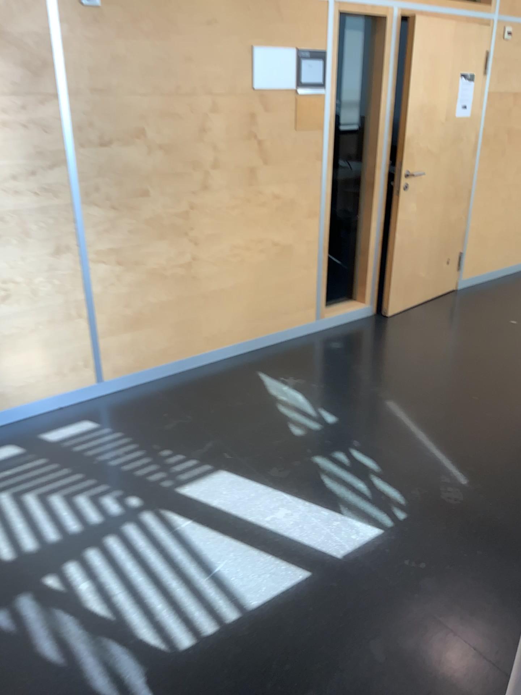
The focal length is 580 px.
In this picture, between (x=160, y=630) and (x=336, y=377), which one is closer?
(x=160, y=630)

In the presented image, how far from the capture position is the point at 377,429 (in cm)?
293

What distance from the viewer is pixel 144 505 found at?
2.38m

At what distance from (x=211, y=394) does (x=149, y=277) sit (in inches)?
29.2

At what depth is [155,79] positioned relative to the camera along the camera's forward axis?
9.51 ft

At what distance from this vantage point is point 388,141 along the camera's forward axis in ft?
12.9

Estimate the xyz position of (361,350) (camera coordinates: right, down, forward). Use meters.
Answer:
(0.67, 0.07, 3.82)

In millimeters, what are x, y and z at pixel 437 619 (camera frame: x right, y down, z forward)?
(569, 894, 1863)

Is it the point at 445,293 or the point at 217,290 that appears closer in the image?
the point at 217,290

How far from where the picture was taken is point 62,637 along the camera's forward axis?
70.9 inches

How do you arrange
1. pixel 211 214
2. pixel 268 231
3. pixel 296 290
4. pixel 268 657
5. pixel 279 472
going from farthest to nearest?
1. pixel 296 290
2. pixel 268 231
3. pixel 211 214
4. pixel 279 472
5. pixel 268 657

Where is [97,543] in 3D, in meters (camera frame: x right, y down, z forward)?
(-0.61, 0.76, 2.18)

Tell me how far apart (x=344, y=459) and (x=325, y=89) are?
7.21 ft

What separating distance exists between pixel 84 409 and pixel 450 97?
330 centimetres

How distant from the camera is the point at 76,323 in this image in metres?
3.07

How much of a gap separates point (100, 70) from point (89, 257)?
891mm

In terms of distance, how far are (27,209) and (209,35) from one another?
1295mm

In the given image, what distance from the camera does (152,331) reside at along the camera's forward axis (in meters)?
3.38

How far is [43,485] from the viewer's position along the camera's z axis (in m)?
2.49

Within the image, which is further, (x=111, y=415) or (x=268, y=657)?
(x=111, y=415)

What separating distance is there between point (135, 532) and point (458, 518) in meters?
1.26

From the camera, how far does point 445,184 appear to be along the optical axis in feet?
14.6

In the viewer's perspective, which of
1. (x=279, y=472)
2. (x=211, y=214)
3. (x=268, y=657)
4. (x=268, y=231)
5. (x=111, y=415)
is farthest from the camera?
(x=268, y=231)
